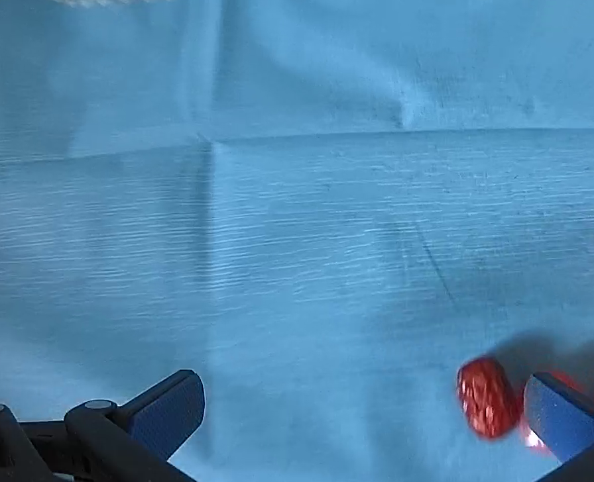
Estimate the distance from the camera to the spot at pixel (274, 251). A rough figure will do. Spell it out.
eight inches
Estimate the distance from the camera to the spot at pixel (303, 261). A rough figure will do. Spell it out.
eight inches
Out of the spot at pixel (297, 108) and the spot at pixel (457, 327), which one is the farther away?
the spot at pixel (297, 108)
distance camera the spot at pixel (463, 238)
A rough figure will do. Spell it out.
eight inches
distance from the spot at pixel (463, 238) to the spot at pixel (46, 93)? A rough figure will do. Spell it out.
nine inches
The spot at pixel (457, 327) from the spot at pixel (274, 251), distance? A rough figure will do. Spell it out.
three inches
Estimate the camera's range to the spot at pixel (408, 60). A rough figure will do. Spell it out.
nine inches
